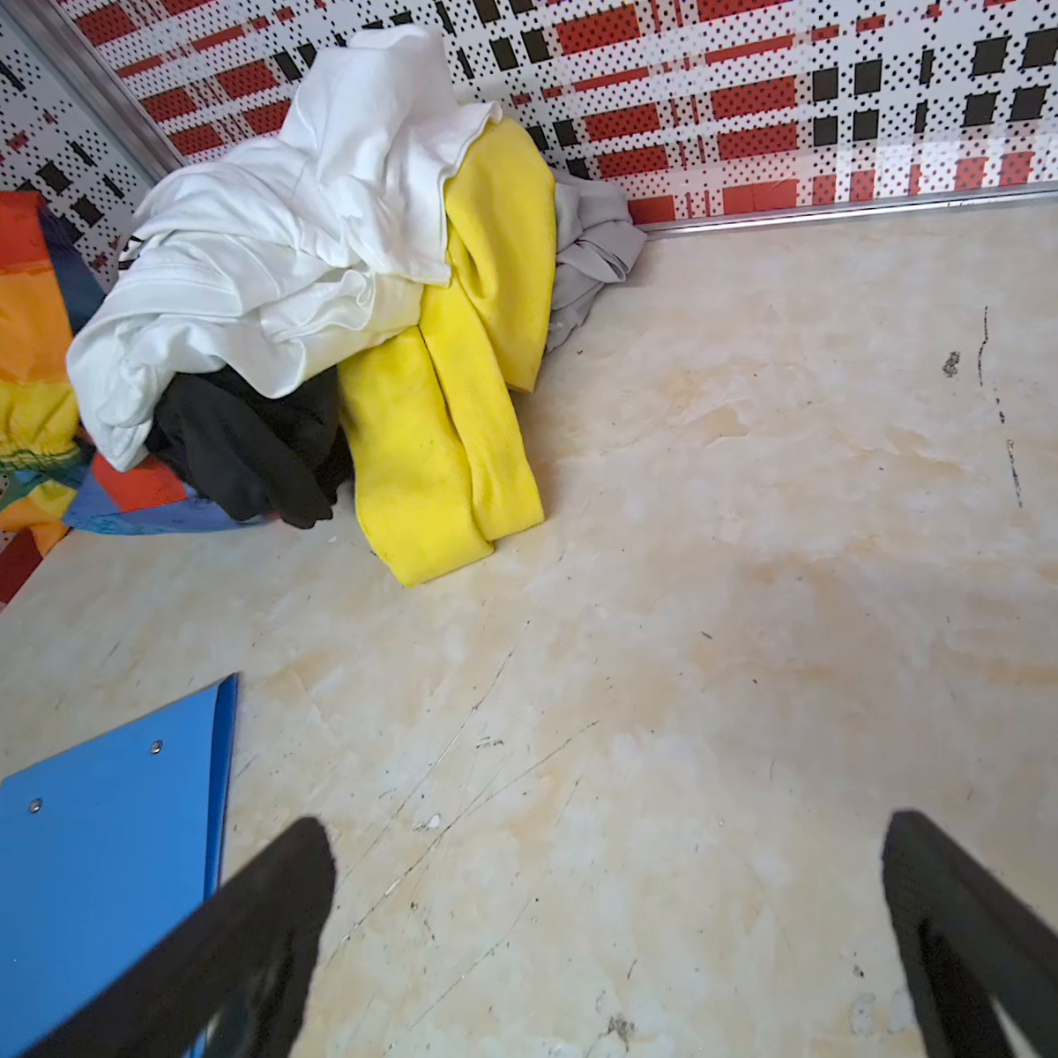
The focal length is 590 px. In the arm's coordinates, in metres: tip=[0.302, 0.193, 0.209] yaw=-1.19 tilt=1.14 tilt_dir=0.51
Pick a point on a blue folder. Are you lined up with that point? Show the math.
Blue folder: at (101, 865)
Spot straight below the gripper: (741, 948)
Gap right in the image ≈ -0.359 m
Gap up in the image ≈ 0.048 m
Image right, in the arm's axes = (cos(yaw), sin(yaw)) = (cos(-1.19), sin(-1.19)) = (0.372, -0.928)
Image up, in the arm's axes = (-sin(yaw), cos(yaw)) = (0.928, 0.372)
Move = gap right × image right + gap up × image up = -0.359 × (0.372, -0.928) + 0.048 × (0.928, 0.372) = (-0.089, 0.351) m
Goal = tip + move = (0.302, 0.193) + (-0.089, 0.351) = (0.213, 0.544) m
Distance to move = √((-0.089)² + 0.351²) = 0.362 m
Lined up (within 0.02 m)? 0.362 ≥ 0.02, so no
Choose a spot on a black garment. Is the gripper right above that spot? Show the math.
Black garment: at (260, 453)
Spot straight below the gripper: (741, 948)
Gap right in the image ≈ -0.244 m
Gap up in the image ≈ 0.233 m
Image right, in the arm's axes = (cos(yaw), sin(yaw)) = (cos(-1.19), sin(-1.19)) = (0.372, -0.928)
Image up, in the arm's axes = (-sin(yaw), cos(yaw)) = (0.928, 0.372)
Move = gap right × image right + gap up × image up = -0.244 × (0.372, -0.928) + 0.233 × (0.928, 0.372) = (0.125, 0.313) m
Goal = tip + move = (0.302, 0.193) + (0.125, 0.313) = (0.427, 0.506) m
Distance to move = √(0.125² + 0.313²) = 0.337 m
Lined up (within 0.02 m)? 0.337 ≥ 0.02, so no
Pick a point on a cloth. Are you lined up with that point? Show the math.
Cloth: at (289, 240)
Spot straight below the gripper: (741, 948)
Gap right in the image ≈ -0.222 m
Gap up in the image ≈ 0.353 m
Image right, in the arm's axes = (cos(yaw), sin(yaw)) = (cos(-1.19), sin(-1.19)) = (0.372, -0.928)
Image up, in the arm's axes = (-sin(yaw), cos(yaw)) = (0.928, 0.372)
Move = gap right × image right + gap up × image up = -0.222 × (0.372, -0.928) + 0.353 × (0.928, 0.372) = (0.245, 0.337) m
Goal = tip + move = (0.302, 0.193) + (0.245, 0.337) = (0.547, 0.530) m
Distance to move = √(0.245² + 0.337²) = 0.417 m
Lined up (within 0.02 m)? 0.417 ≥ 0.02, so no
